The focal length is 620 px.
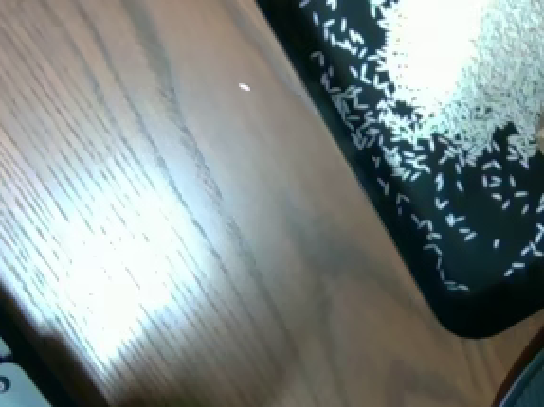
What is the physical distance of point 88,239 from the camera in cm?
35.7

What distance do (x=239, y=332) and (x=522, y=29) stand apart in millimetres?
229

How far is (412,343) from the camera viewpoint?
1.155 feet

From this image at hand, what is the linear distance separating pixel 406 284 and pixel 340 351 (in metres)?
0.055

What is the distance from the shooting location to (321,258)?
13.72 inches

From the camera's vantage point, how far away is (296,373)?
360 mm

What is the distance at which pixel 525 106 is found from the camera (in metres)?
0.324

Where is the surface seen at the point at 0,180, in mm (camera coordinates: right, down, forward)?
(-146, -12, 356)

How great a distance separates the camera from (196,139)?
34.4 cm

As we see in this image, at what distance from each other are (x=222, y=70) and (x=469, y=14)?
0.437ft

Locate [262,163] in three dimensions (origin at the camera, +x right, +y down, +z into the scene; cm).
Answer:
(-0.4, -2.1, 34.3)

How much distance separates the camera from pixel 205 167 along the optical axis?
0.346 m

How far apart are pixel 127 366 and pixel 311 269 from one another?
0.122 meters

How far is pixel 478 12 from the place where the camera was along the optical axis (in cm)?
31.9

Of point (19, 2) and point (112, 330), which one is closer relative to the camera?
point (19, 2)

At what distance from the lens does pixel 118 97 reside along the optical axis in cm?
34.4

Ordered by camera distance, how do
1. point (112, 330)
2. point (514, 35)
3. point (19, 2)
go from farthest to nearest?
point (112, 330), point (19, 2), point (514, 35)

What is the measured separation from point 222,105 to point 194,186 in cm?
4.7

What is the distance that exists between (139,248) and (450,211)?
0.175 m

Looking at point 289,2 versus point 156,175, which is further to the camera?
point 156,175

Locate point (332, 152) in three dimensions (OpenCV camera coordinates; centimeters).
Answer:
(3.4, -2.8, 34.0)

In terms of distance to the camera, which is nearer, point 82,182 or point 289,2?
point 289,2

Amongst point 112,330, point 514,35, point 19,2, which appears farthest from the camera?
point 112,330
